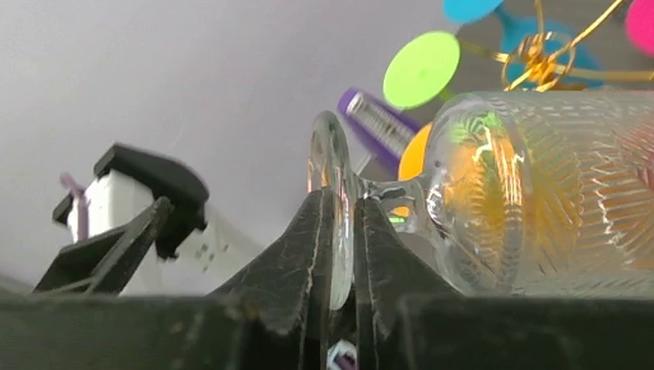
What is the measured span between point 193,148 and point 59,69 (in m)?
0.229

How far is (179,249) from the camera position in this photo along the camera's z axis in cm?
59.0

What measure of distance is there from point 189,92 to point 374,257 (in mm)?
818

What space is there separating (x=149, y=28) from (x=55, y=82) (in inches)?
5.88

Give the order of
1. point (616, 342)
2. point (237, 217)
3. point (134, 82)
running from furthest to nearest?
point (237, 217) > point (134, 82) > point (616, 342)

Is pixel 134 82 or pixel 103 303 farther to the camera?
pixel 134 82

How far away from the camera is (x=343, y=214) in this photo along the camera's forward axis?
0.130 metres

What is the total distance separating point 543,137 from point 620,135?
0.023m

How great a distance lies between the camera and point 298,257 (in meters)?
0.100

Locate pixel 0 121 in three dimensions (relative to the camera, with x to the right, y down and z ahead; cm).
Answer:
(-43.9, -8.6, 75.7)

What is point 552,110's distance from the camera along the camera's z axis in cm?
14.9

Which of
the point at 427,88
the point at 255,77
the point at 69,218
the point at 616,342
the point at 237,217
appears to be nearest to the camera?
the point at 616,342

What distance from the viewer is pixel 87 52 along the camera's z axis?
0.779 m

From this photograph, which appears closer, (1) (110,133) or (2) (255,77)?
(1) (110,133)

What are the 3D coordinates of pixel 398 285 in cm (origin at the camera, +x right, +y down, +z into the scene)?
(1.1, 1.5, 8.6)

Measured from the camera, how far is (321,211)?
0.128m

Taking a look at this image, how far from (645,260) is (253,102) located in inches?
32.74

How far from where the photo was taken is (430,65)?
1.468 ft

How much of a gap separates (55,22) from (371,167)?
539mm

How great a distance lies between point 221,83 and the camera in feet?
2.923

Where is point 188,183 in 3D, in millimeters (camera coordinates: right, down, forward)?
(-143, -3, 580)

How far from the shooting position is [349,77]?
1.008 meters

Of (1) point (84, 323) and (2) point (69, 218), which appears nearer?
(1) point (84, 323)
